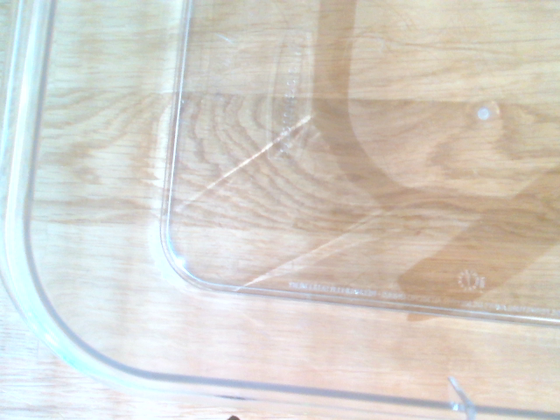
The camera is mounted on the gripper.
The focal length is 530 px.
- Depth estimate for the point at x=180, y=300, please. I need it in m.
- 0.339 metres from the camera.
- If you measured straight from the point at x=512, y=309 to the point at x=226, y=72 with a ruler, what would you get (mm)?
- Estimated: 231 millimetres.
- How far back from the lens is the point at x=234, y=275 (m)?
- Roughly 0.339 metres.
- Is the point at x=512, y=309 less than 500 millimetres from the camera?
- yes
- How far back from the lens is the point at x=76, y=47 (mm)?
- 350 millimetres or so.
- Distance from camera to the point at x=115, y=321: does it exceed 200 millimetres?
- yes
